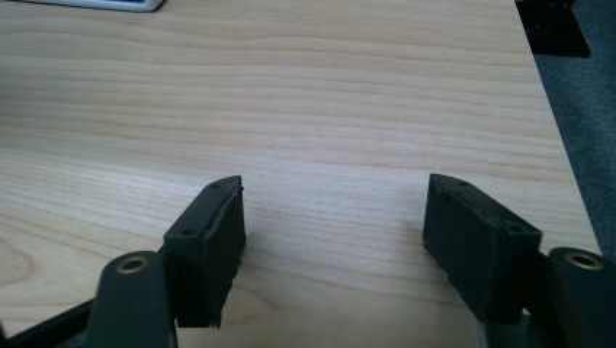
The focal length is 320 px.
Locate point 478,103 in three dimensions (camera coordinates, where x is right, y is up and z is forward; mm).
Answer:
(75, 31, 138)

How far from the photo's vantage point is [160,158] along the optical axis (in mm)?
123

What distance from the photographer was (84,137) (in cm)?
12.9

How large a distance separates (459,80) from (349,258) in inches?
3.94

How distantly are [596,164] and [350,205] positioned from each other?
104.0 centimetres

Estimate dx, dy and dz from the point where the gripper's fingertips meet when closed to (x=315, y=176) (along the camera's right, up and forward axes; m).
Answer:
(-0.006, 0.006, 0.007)

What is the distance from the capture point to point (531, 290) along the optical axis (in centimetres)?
6.3

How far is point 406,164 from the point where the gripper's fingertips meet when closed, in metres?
0.03

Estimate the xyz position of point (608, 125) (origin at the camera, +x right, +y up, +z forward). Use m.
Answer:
(0.858, 0.138, 0.897)

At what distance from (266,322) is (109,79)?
0.13 metres

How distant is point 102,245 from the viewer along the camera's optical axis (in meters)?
0.10

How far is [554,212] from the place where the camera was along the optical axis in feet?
0.37

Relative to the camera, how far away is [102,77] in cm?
14.7

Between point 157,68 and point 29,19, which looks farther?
point 29,19

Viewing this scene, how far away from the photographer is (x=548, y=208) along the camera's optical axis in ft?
0.37

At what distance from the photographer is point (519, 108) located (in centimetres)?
13.7

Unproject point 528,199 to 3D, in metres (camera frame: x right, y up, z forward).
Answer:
(0.080, -0.009, 0.114)

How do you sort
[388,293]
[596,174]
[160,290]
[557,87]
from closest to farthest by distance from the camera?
[160,290], [388,293], [596,174], [557,87]

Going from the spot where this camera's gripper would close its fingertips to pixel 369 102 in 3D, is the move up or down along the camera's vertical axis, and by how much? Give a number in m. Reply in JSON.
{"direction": "up", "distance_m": 0.038}

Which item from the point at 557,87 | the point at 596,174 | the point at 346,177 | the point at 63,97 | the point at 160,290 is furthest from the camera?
the point at 557,87

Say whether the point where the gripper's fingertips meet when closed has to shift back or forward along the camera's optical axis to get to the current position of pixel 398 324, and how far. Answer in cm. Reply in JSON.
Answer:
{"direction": "back", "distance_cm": 1.9}

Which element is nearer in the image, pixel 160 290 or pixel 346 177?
pixel 160 290

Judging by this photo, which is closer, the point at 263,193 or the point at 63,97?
the point at 263,193

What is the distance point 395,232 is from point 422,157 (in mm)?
34

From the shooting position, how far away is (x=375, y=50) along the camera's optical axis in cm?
15.6

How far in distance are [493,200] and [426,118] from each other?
0.07 metres
